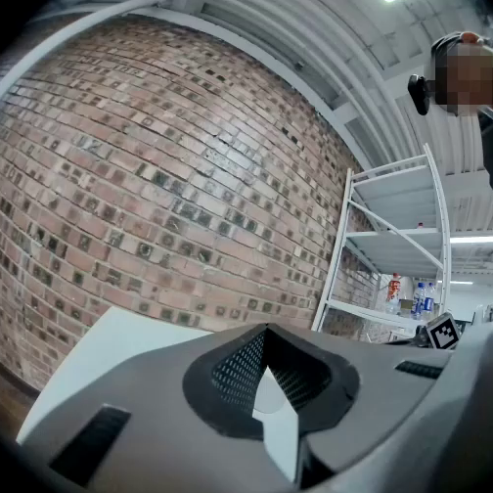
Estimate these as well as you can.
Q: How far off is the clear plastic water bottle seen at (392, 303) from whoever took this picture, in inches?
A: 22.7in
